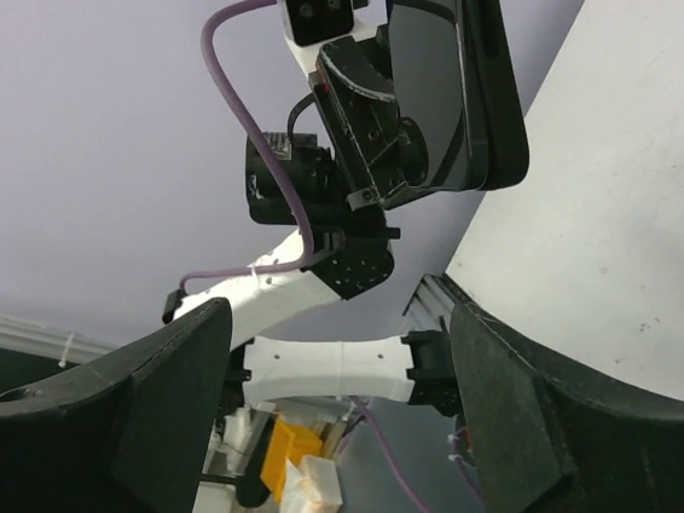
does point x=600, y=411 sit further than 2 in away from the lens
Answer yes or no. yes
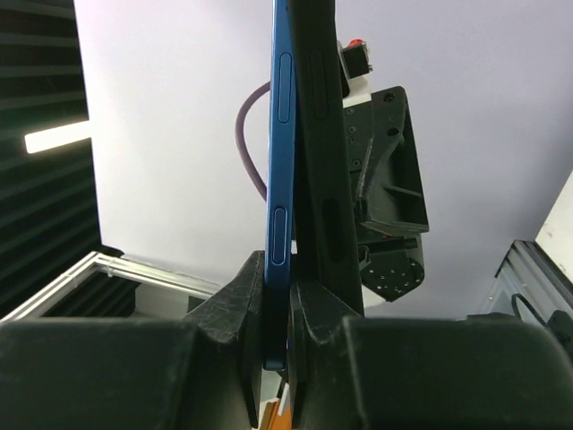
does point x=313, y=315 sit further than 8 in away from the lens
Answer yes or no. no
